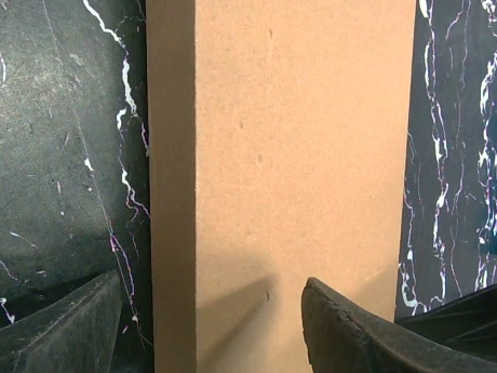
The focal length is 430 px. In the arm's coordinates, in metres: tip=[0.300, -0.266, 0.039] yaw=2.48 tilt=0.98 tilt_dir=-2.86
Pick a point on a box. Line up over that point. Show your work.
Box: at (279, 68)
Going straight down, the gripper lands at: (207, 286)
Offset right in the image ~ 0.018 m
Offset up in the image ~ 0.074 m
Image right, in the arm's axes = (cos(yaw), sin(yaw)) = (cos(2.48), sin(2.48)) = (-0.789, 0.614)
Image up, in the arm's axes = (-sin(yaw), cos(yaw)) = (-0.614, -0.789)
Move = offset right * image right + offset up * image up = 0.018 * (-0.789, 0.614) + 0.074 * (-0.614, -0.789) = (-0.060, -0.047) m
Goal = tip + move = (0.300, -0.266) + (-0.060, -0.047) = (0.240, -0.313) m
Distance to move = sqrt((-0.060)**2 + (-0.047)**2) = 0.076 m
Lined up before moving (within 0.02 m)? 0.076 >= 0.02, so no
